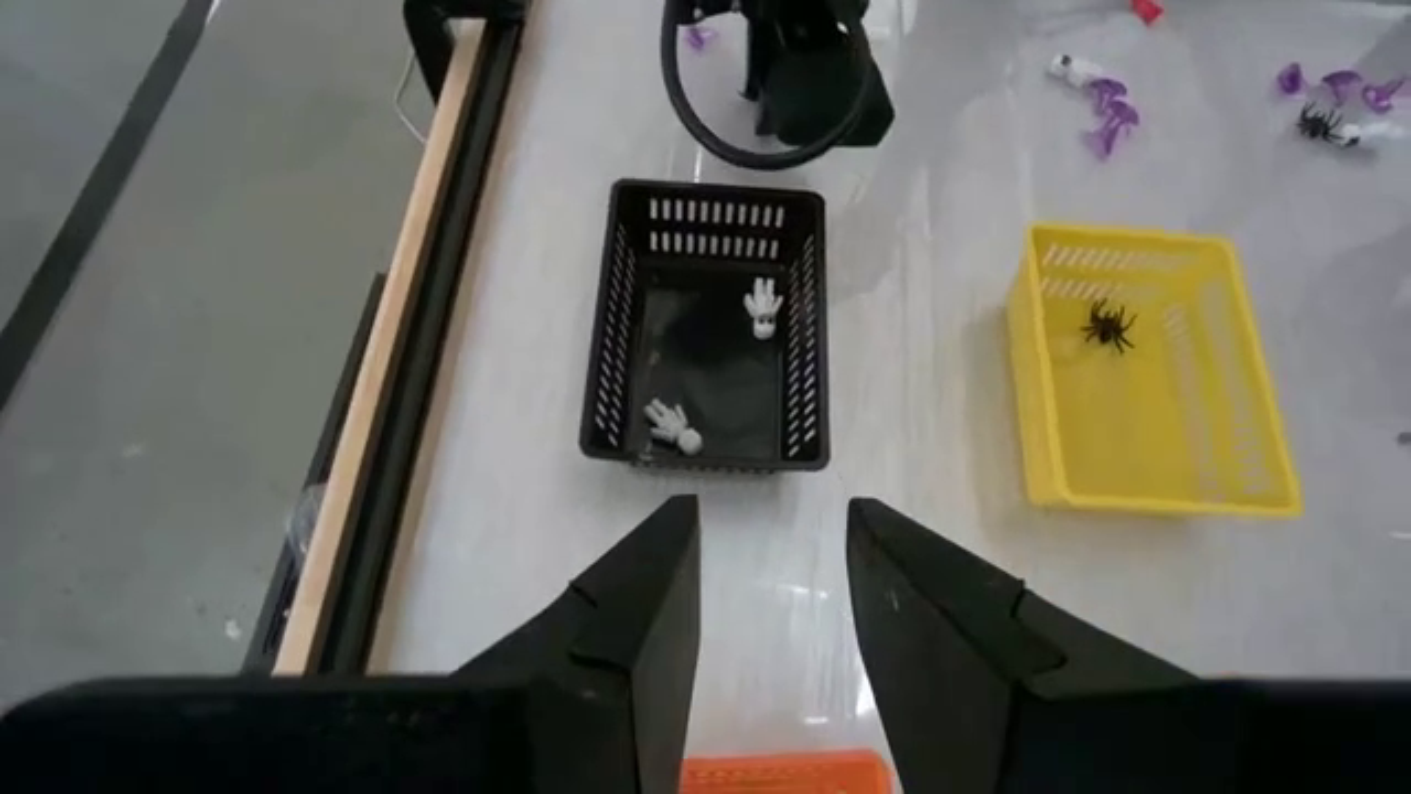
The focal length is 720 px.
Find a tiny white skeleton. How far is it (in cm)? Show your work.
Pixel: (673, 431)
Edges: (644, 409), (702, 441)
Apparent span = sqrt((702 - 644)**2 + (441 - 409)**2) = 66 px
True span ~ 3.5 cm
Distance = focal length * true span / apparent span = 720 * 3.5 / 66 = 38.2 cm
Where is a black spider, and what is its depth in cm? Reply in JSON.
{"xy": [1105, 327], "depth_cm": 41.0}
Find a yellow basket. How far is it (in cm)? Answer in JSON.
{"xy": [1149, 420], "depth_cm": 38.9}
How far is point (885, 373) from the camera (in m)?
0.40
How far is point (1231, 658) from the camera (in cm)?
34.6
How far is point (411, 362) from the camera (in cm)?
38.2
